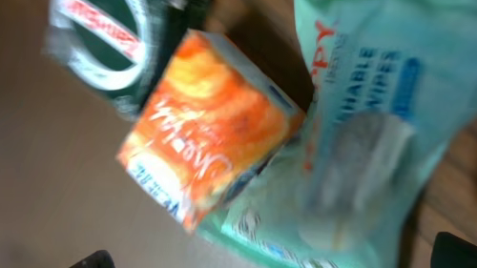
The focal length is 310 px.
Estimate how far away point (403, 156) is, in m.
0.083
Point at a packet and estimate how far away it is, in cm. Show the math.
Pixel: (221, 117)
Opposite edges: (157, 87), (252, 177)
Size in pixels = sqrt((252 - 157)^2 + (177 - 87)^2) = 131 px
Actual size: about 5.2 cm
Distance from the camera = focal length * actual size / size in pixels = 310 * 5.2 / 131 = 12.3 cm
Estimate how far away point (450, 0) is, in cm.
8.1
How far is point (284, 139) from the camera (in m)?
0.114
